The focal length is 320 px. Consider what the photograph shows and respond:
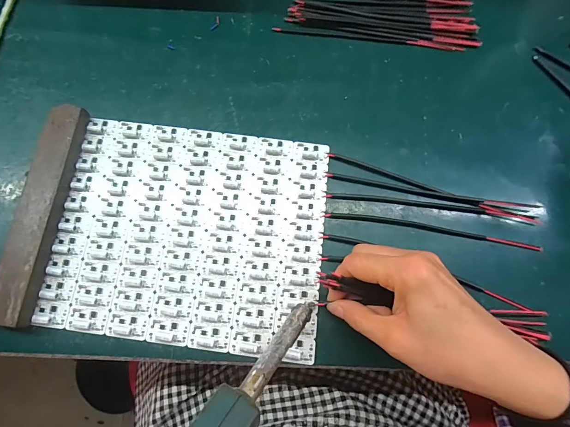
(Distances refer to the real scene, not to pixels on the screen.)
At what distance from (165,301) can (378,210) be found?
0.207m

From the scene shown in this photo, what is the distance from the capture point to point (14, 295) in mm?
237

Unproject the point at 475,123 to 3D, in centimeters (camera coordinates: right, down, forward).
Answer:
(18.7, -9.0, 34.2)

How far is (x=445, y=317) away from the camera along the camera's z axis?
0.204 m

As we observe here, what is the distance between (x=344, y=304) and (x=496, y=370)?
0.099 metres

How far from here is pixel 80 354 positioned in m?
0.250

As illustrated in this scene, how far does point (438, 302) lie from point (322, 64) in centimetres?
25.8

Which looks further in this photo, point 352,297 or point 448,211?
point 448,211

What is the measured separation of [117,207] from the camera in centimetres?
28.0

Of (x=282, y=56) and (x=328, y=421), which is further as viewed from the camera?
(x=282, y=56)

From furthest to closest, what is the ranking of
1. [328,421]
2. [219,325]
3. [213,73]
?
[213,73] → [328,421] → [219,325]

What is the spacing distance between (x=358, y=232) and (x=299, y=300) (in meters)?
0.081

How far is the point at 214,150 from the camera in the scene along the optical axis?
11.98 inches

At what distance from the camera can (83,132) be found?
0.951 ft

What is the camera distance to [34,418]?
2.580ft

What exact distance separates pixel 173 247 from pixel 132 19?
0.262 meters

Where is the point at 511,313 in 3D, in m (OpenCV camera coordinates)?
(0.187, 0.084, 0.292)

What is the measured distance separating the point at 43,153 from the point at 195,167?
0.457ft

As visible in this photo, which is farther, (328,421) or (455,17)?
(455,17)

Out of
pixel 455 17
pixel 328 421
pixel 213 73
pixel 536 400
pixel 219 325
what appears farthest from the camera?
pixel 455 17

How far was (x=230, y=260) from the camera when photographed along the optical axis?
279 millimetres

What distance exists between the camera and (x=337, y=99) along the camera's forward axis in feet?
1.104

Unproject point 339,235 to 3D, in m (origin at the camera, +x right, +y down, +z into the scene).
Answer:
(0.048, 0.020, 0.295)
